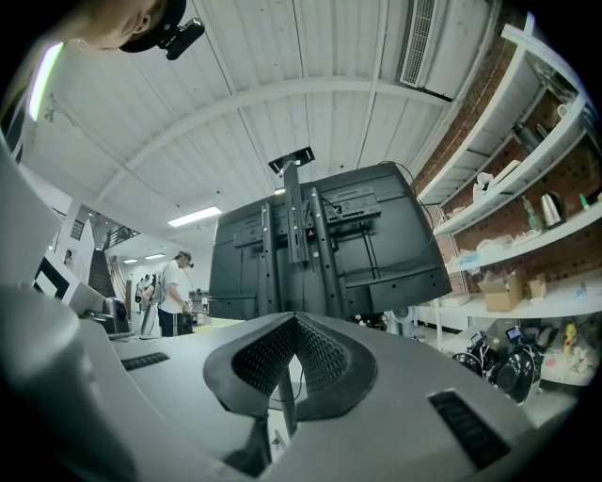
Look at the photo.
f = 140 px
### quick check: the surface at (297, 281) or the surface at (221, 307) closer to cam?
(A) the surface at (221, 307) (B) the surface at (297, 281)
B

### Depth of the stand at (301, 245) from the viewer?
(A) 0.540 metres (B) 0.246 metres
A

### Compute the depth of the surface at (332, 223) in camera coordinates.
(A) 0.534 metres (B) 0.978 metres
A

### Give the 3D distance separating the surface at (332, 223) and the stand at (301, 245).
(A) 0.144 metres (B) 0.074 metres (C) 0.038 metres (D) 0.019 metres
A

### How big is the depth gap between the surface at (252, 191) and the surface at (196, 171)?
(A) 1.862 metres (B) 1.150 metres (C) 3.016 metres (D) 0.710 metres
D

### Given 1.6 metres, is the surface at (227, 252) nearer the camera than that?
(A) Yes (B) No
A

